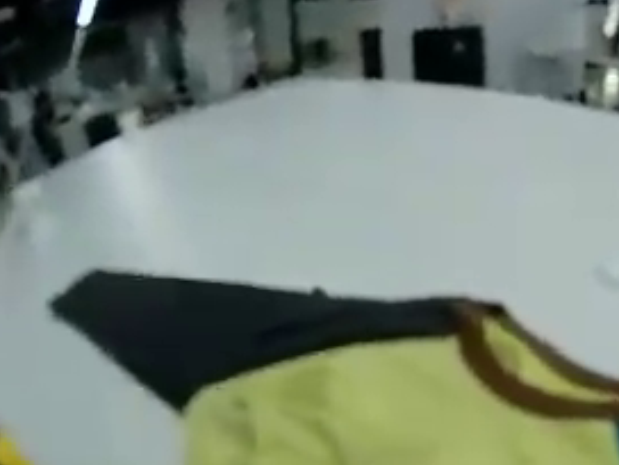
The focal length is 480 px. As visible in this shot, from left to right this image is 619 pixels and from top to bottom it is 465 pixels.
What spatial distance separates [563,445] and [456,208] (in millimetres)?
331

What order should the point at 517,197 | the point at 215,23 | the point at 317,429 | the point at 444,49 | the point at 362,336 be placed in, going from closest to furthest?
the point at 317,429 → the point at 362,336 → the point at 517,197 → the point at 444,49 → the point at 215,23

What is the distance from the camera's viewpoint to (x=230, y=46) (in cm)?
556.3

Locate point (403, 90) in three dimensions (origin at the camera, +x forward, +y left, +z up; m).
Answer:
(1.264, -0.235, 0.395)

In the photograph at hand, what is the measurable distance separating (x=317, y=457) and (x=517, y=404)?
114mm

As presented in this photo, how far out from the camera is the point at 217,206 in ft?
2.14

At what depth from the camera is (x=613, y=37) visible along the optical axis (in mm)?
2004

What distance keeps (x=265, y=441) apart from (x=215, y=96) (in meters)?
5.83

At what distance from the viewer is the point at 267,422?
0.24m

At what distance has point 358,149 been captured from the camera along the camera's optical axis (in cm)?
77.3

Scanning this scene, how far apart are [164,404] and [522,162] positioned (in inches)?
21.13

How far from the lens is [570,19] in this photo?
2118 millimetres

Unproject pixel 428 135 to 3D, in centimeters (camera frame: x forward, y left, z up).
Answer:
(79.4, -19.6, 16.8)

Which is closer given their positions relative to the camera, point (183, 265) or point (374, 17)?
point (183, 265)

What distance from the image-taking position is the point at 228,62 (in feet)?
18.42

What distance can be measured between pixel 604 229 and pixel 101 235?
25.96 inches

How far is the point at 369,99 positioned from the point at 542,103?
1.432ft

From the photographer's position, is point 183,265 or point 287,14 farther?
point 287,14

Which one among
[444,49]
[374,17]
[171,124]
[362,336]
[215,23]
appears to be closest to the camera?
[362,336]

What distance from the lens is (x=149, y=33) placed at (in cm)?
514.2

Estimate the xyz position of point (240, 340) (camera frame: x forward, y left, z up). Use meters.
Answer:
(0.351, 0.054, -0.077)

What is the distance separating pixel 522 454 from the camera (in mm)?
199

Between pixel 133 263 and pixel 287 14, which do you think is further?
pixel 287 14
